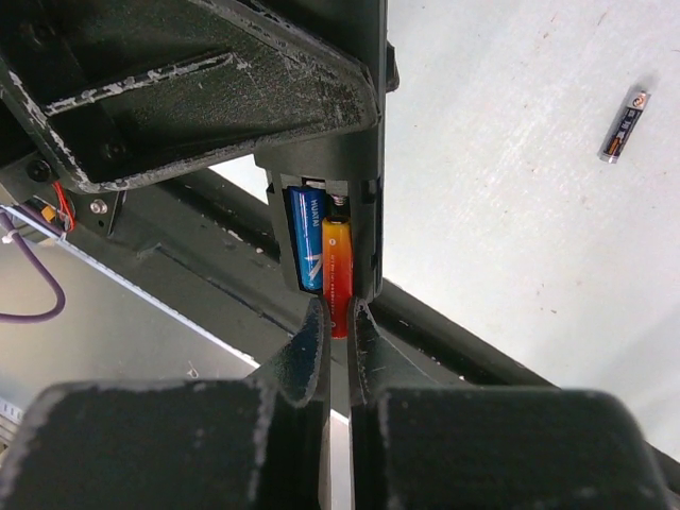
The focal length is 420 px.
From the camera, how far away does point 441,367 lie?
14.59 inches

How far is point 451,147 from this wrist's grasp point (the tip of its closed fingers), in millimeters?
181

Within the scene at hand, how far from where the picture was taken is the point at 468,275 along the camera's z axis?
325 mm

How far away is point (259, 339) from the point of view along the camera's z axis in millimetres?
407

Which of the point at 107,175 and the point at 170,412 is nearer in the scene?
the point at 170,412

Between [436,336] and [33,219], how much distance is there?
417mm

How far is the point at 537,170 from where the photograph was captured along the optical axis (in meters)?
0.277

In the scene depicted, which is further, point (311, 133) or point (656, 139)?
point (656, 139)

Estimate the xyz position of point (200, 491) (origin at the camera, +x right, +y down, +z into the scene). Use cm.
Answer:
(-1.0, 1.7, 3.0)

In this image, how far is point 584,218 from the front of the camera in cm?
28.3

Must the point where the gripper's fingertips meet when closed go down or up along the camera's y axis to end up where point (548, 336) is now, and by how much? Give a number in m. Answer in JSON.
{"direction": "down", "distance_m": 0.046}

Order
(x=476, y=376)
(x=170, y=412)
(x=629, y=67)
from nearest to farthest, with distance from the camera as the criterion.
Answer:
(x=170, y=412) < (x=629, y=67) < (x=476, y=376)

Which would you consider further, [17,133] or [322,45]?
[17,133]

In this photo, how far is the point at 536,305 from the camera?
32.1 cm

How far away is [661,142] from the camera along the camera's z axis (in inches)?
9.89

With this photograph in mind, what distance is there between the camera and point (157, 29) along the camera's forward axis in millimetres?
95

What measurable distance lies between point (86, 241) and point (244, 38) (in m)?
0.399

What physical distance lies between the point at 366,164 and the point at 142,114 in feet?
0.202

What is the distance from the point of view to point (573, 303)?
0.312 meters

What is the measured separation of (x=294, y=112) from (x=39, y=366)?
614mm

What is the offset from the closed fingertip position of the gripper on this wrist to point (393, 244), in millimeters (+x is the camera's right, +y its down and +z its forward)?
(40, -27, 181)

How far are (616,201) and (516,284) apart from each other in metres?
0.088

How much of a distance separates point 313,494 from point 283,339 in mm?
339

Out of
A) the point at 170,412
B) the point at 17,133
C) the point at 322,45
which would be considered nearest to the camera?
the point at 170,412

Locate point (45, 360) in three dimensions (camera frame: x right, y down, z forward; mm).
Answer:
(-387, 133, 531)

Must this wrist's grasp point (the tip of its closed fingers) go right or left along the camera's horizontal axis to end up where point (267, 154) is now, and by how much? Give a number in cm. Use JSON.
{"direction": "left", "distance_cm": 2.1}

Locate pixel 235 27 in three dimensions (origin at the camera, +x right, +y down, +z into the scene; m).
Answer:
(-0.024, -0.051, 0.090)
